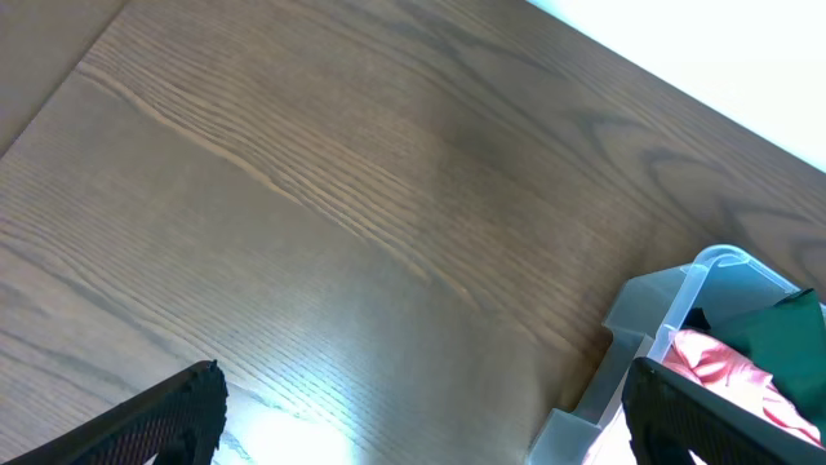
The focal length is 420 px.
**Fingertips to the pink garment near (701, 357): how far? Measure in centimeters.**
Approximately 34.5 cm.

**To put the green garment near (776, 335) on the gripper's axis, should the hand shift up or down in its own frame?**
Down.

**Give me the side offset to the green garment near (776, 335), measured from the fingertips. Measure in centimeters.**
28.7 cm to the right.

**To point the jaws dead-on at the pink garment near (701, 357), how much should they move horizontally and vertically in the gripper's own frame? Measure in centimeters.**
23.5 cm to the right; 16.7 cm down.

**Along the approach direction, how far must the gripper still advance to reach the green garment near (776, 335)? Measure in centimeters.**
Approximately 18.8 cm.

